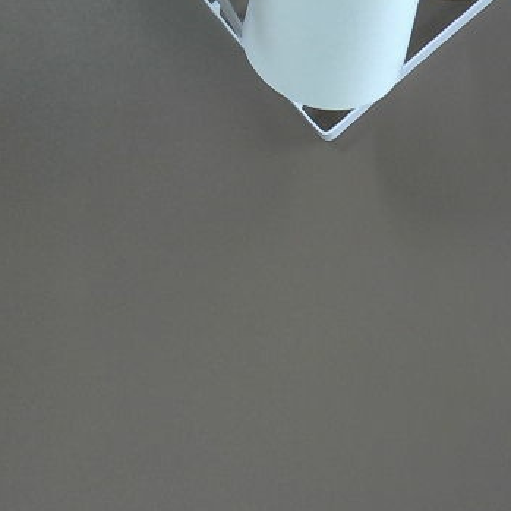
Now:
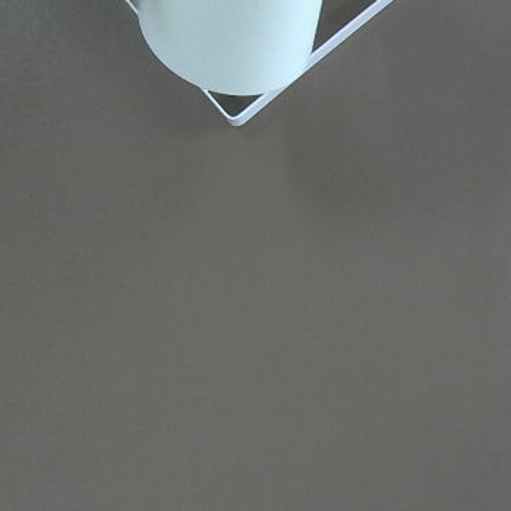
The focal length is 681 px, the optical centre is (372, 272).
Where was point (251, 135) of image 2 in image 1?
[342, 148]
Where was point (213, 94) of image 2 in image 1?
[306, 109]
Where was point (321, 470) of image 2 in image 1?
[414, 475]
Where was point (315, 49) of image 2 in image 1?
[407, 60]
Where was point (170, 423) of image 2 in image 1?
[269, 427]
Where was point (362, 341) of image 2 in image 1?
[453, 348]
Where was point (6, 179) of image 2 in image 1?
[117, 196]
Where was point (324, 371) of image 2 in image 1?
[416, 376]
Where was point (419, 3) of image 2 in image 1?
[505, 14]
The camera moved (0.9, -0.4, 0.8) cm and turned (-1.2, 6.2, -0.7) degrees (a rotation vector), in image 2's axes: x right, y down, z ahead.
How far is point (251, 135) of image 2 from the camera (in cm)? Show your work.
In image 1: (342, 148)
Lens distortion: small
With the camera's turn undone = (342, 148) rotated by (1.2, -6.2, 0.7) degrees = (269, 131)
Parallax in x = 269 - 251 = 18 px
Pixels from centre = 269 - 372 = -103 px
Depth = (focal length * move right - pixels from centre * move ahead) / parallax = (681 * 0.9 - (-103) * 0.8) / 18 = (612.9 - (-82.4)) / 18 = 695.3 / 18 = 38.6 cm
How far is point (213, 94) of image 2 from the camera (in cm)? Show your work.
In image 1: (306, 109)
Lens distortion: small
With the camera's turn undone = (306, 109) rotated by (1.2, -6.2, 0.7) degrees = (232, 90)
Parallax in x = 232 - 213 = 19 px
Pixels from centre = 232 - 372 = -140 px
Depth = (focal length * move right - pixels from centre * move ahead) / parallax = (681 * 0.9 - (-140) * 0.8) / 19 = (612.9 - (-112)) / 19 = 724.9 / 19 = 38.2 cm
